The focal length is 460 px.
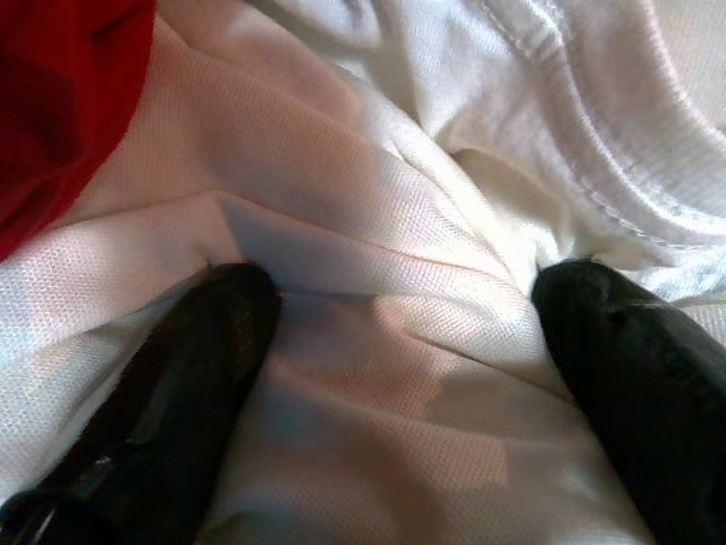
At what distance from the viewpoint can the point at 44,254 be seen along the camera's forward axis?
74 millimetres

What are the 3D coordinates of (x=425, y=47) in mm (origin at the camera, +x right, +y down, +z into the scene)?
(12, -40, 84)

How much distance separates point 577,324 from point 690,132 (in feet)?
0.12

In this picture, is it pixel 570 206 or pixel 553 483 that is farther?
pixel 570 206

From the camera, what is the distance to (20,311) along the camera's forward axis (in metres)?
0.07

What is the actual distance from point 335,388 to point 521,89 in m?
0.06

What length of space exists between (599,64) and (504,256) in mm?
37

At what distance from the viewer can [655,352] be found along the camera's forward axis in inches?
2.67

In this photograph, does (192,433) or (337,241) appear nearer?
(192,433)

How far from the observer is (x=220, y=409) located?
73mm

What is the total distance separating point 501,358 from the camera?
84 millimetres

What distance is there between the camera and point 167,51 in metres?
0.09

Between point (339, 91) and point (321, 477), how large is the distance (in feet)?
0.22

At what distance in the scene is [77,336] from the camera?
0.08m

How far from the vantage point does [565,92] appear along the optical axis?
7.3 centimetres

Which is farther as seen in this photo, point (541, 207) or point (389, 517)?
point (541, 207)

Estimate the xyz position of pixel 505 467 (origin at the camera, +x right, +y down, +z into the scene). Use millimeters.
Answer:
(21, 29, 66)

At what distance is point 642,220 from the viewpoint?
8.3 centimetres

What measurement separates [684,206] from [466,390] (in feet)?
0.16

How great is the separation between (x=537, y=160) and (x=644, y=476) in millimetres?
55

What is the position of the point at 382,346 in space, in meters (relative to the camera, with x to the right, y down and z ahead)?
(0.004, 0.014, 0.082)
